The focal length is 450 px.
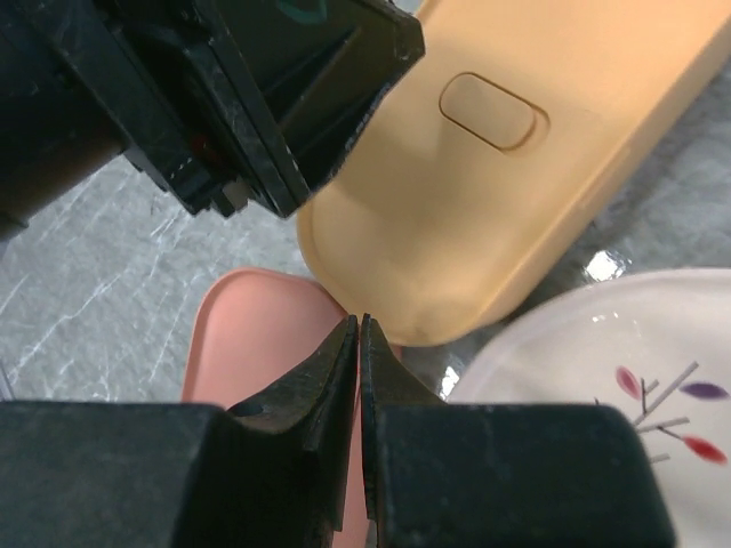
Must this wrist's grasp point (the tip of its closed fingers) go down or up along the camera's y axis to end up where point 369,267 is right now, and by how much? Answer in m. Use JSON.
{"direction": "up", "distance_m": 0.020}

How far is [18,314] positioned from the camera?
462 mm

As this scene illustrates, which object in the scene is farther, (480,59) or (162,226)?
(162,226)

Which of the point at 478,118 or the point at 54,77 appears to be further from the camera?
the point at 478,118

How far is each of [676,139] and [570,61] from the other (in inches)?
2.45

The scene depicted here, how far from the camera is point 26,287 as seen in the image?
0.46 metres

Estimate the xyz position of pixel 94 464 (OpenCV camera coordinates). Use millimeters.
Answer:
(-20, 14, 31)

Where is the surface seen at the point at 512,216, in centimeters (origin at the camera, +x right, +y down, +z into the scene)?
(4.9, -2.0, 16.0)

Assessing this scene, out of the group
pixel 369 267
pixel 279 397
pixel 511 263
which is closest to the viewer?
pixel 279 397

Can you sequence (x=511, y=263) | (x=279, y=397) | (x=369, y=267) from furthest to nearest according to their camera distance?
(x=369, y=267), (x=511, y=263), (x=279, y=397)

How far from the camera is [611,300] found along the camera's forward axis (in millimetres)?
177

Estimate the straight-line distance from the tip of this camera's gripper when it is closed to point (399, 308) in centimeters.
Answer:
3.4

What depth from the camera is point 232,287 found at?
22.9 cm

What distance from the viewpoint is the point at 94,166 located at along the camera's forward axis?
11.5 centimetres

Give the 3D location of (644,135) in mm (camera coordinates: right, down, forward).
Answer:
(95, -48, 156)

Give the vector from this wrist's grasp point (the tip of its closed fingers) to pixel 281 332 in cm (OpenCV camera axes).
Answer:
(-3.8, 1.0, 6.2)

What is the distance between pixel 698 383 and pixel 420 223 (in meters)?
0.12

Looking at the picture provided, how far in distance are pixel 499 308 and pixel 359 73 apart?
0.326 feet

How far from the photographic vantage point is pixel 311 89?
0.12 meters

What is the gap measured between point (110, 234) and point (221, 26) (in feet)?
1.17

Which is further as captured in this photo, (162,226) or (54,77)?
(162,226)

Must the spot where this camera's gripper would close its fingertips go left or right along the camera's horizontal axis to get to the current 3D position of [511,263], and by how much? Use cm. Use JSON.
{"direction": "right", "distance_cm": 5.4}

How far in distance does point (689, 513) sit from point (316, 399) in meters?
0.16

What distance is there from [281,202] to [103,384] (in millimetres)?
341

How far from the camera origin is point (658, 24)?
0.14 m

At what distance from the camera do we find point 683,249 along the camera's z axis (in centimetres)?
17.4

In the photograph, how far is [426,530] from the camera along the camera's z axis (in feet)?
0.09
